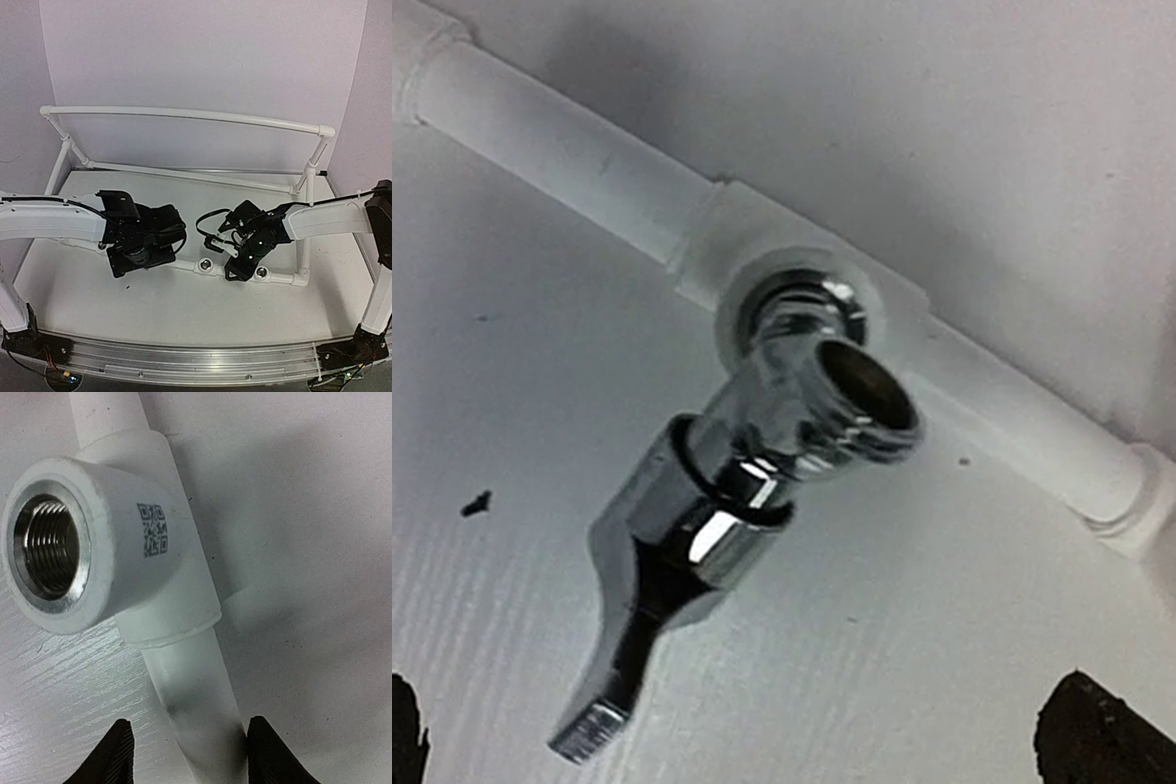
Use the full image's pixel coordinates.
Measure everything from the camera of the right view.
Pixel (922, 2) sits 0.212 metres from the camera.
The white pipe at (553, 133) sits 0.169 metres from the camera.
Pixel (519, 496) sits 0.197 metres from the camera.
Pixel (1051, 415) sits 0.198 metres from the camera.
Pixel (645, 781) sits 0.206 metres from the camera.
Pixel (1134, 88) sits 0.227 metres from the camera.
